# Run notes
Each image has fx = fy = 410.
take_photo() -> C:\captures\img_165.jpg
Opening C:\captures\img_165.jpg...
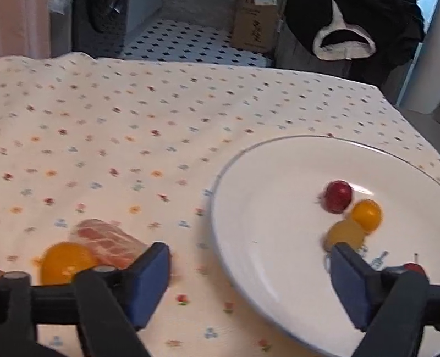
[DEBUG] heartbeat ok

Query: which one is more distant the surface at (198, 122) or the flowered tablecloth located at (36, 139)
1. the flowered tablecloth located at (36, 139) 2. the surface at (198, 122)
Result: 2
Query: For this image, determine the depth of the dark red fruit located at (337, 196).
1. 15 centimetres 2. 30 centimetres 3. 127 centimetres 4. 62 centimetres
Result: 2
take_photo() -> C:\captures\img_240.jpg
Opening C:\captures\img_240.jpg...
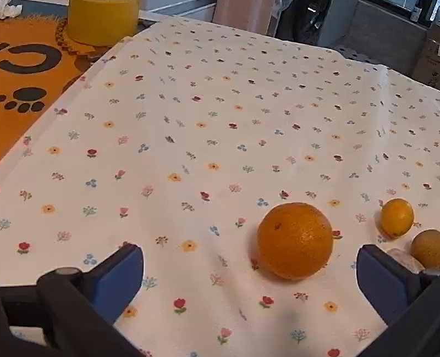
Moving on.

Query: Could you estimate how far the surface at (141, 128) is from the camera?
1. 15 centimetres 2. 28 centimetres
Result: 2
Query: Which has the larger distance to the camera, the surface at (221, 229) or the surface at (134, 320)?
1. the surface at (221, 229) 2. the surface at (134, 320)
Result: 1
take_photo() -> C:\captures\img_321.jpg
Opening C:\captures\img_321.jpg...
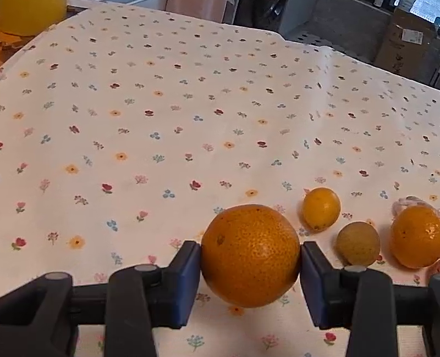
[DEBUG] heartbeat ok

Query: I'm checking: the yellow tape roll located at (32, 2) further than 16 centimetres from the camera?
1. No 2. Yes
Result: 2
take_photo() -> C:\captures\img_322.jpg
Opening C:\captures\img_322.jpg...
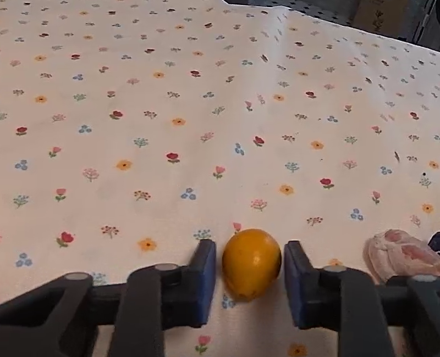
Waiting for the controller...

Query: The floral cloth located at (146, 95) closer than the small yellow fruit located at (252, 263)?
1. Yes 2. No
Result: 2
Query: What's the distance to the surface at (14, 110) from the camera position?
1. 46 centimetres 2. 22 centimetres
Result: 2
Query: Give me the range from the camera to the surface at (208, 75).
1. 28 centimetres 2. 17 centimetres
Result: 1
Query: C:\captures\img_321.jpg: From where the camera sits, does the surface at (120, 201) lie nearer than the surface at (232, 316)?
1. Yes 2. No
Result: 2
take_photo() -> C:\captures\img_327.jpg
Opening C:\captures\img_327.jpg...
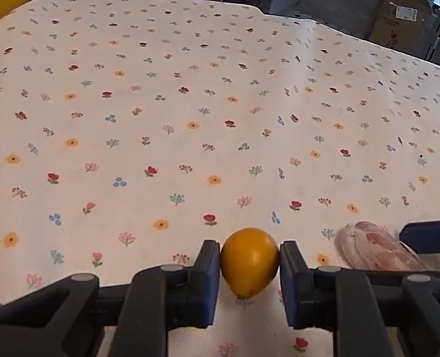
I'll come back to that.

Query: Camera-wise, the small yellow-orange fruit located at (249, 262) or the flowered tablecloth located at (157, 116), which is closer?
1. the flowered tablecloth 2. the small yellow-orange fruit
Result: 2
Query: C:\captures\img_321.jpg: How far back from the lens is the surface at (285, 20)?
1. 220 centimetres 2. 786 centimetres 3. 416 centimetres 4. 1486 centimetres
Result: 1
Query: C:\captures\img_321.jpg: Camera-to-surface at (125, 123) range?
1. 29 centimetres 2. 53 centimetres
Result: 1
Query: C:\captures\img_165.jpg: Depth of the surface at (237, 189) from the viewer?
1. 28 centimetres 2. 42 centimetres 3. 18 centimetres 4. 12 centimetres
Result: 1
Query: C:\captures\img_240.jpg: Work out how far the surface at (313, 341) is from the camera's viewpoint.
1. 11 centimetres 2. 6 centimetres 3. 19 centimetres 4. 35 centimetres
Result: 3
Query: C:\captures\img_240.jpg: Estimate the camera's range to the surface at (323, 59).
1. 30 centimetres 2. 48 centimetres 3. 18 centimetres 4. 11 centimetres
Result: 2
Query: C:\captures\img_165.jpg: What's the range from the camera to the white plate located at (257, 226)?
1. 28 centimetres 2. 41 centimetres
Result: 1
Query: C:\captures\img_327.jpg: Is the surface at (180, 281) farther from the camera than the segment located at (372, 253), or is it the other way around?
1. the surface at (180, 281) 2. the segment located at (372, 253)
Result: 2
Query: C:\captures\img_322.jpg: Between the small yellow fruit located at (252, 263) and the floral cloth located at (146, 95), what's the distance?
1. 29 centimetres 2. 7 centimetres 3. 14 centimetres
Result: 3
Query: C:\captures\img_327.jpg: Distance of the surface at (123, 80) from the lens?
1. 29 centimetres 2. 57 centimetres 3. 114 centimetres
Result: 1
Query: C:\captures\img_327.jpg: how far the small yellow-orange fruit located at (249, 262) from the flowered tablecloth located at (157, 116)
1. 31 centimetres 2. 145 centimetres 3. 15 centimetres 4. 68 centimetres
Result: 3
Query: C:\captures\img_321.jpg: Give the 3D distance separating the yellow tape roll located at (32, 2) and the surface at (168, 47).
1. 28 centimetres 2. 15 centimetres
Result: 2
